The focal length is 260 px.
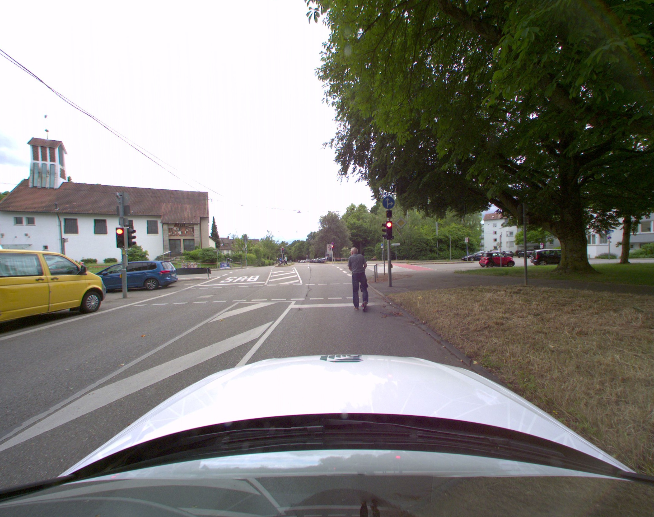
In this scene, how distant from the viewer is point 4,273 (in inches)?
246

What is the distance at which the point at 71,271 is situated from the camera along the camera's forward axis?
7883 mm

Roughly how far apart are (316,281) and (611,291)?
12.2 m

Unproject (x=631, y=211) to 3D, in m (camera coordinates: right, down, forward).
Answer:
(15.73, -2.40, 12.52)

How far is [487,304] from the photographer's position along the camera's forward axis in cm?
577

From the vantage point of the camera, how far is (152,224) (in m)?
53.1

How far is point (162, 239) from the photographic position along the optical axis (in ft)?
144

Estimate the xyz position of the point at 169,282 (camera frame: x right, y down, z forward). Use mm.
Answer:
(-8797, 1299, 14766)

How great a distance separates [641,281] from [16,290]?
1799cm

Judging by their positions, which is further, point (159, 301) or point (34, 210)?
point (34, 210)

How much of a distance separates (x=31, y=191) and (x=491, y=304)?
60095mm

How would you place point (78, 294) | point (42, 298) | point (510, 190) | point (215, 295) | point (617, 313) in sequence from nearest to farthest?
point (617, 313) → point (42, 298) → point (78, 294) → point (215, 295) → point (510, 190)

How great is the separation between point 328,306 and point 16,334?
7.26 metres

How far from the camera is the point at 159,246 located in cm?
4378

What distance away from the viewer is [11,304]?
619 centimetres

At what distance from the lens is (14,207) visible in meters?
36.9

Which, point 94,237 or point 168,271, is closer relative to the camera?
point 168,271

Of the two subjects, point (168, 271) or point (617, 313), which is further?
point (168, 271)

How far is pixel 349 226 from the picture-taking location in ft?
203

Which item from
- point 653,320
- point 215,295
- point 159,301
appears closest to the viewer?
point 653,320

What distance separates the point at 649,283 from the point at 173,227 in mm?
50336

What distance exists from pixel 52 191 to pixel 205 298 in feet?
164

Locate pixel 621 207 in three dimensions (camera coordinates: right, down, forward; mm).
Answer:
(14958, -2567, 12339)
